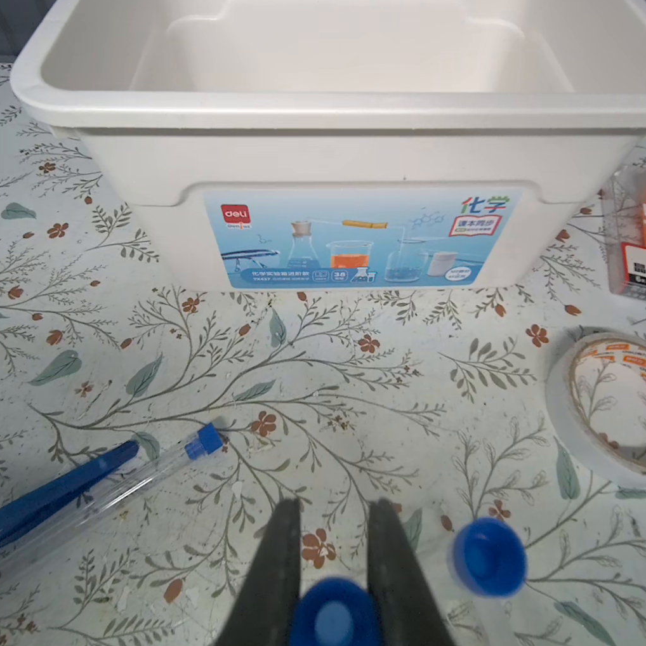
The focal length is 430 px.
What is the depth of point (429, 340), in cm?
31.7
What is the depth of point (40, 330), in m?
0.312
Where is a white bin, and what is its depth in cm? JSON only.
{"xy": [399, 80], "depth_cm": 39.9}
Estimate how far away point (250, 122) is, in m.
0.183
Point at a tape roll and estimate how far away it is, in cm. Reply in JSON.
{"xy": [627, 411], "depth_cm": 29.1}
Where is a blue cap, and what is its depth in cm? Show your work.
Position in the image: (336, 628)
Edges: (291, 624), (378, 624)
Size in pixels = 378 − 291 = 87 px
Real size ≈ 1.3 cm
Depth = focal length × real size ÷ size in pixels = 430 × 1.3 ÷ 87 = 6.4 cm
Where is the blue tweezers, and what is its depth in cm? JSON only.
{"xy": [35, 506], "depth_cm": 23.6}
